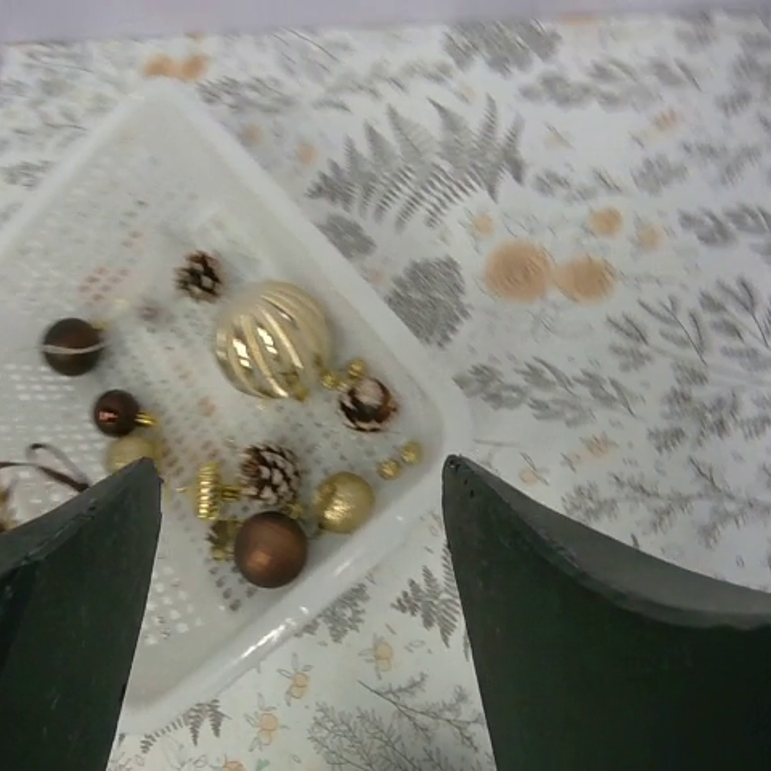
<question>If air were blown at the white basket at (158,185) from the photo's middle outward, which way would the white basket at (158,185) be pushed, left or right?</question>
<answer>left</answer>
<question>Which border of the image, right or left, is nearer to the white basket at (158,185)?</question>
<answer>left</answer>
